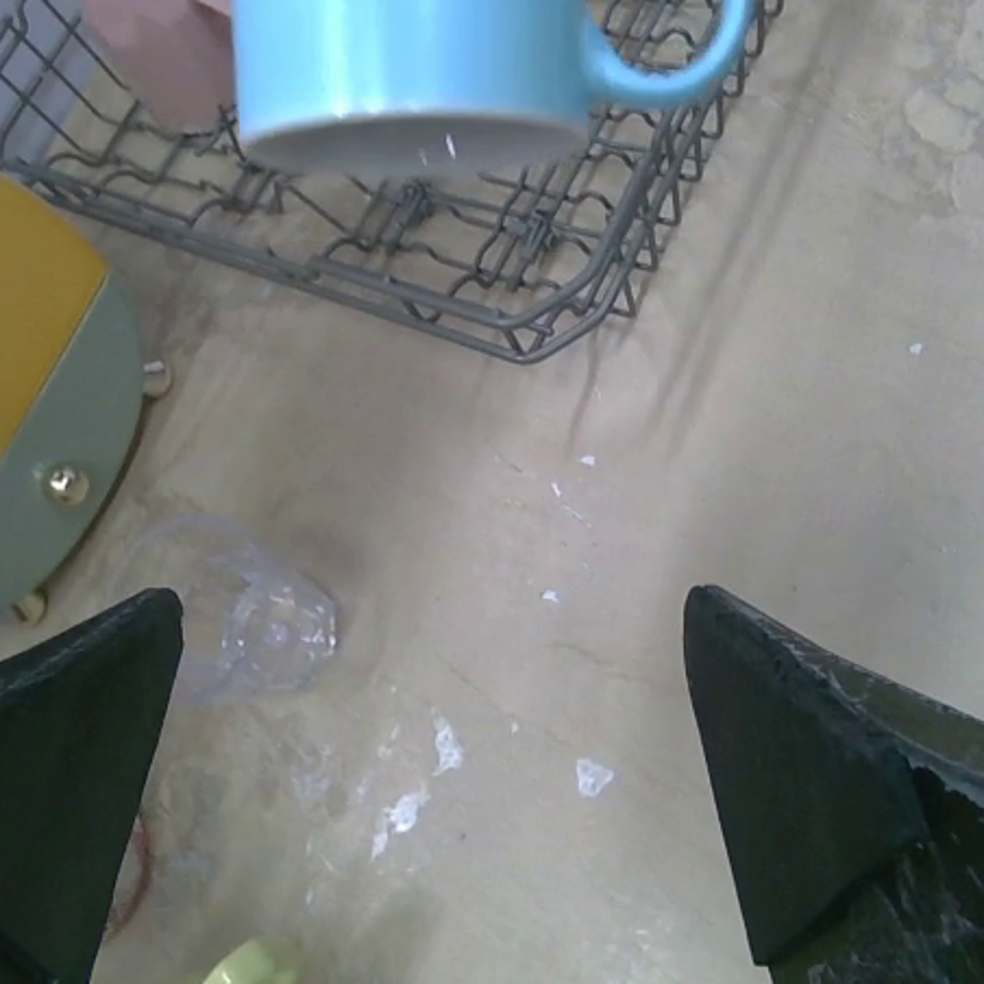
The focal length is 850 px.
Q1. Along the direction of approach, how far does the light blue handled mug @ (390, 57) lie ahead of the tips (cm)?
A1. It's 8.9 centimetres.

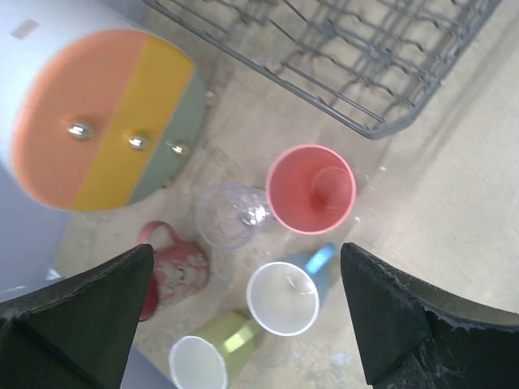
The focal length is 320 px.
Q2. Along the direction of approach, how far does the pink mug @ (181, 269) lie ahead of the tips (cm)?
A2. It's 14.1 centimetres.

